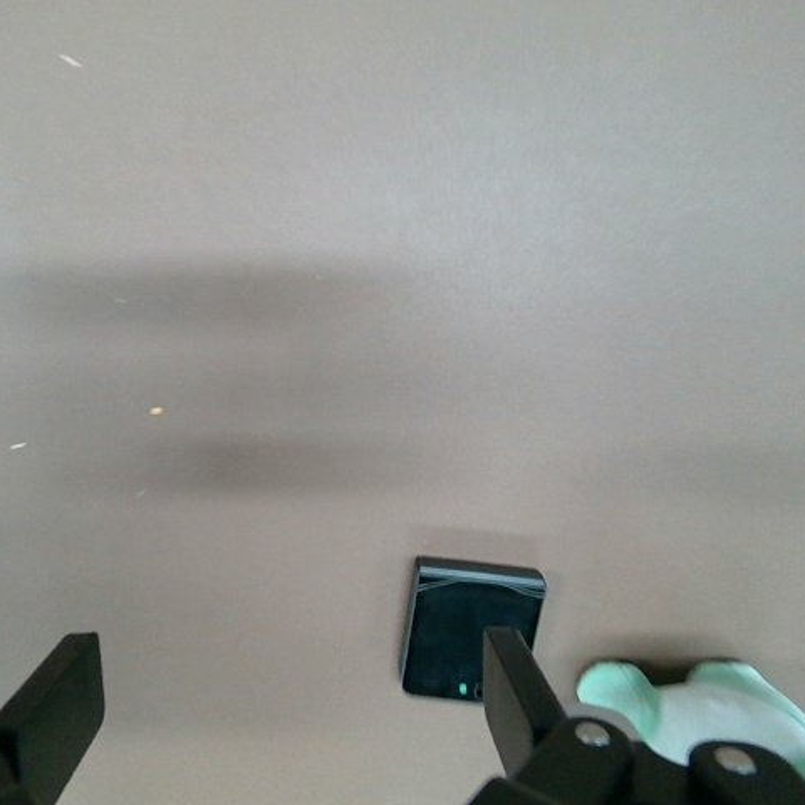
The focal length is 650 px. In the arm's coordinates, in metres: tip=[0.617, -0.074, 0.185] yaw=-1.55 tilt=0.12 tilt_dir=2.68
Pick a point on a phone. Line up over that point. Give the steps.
Phone: pixel (455, 634)
Going straight down, the gripper lands at: (332, 437)
Gap right in the image ≈ 0.069 m
Gap up in the image ≈ -0.114 m
Image right, in the arm's axes = (cos(yaw), sin(yaw)) = (cos(-1.55), sin(-1.55)) = (0.021, -1.000)
Image up, in the arm's axes = (-sin(yaw), cos(yaw)) = (1.000, 0.021)
Move = gap right × image right + gap up × image up = 0.069 × (0.021, -1.000) + (-0.114) × (1.000, 0.021) = (-0.113, -0.071) m
New position = tip + move = (0.617, -0.074) + (-0.113, -0.071) = (0.504, -0.145) m
Length of the move = √((-0.113)² + (-0.071)²) = 0.133 m
Already lined up (within 0.02 m)? 0.133 ≥ 0.02, so no
